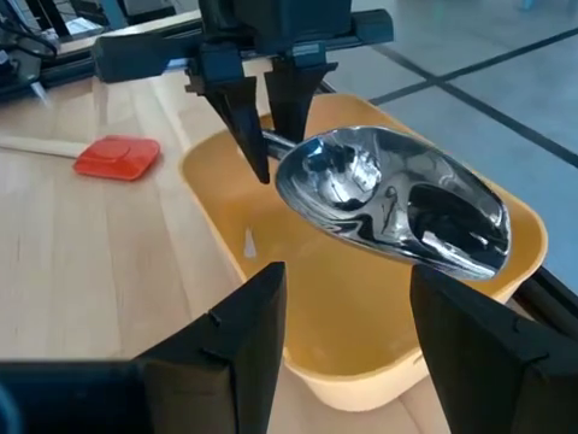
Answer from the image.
**What's the camera's distance to the orange container at (234, 206)?**
12.5 inches

**Tell me if the orange container at (234, 206) is further right than the fingers.**
No

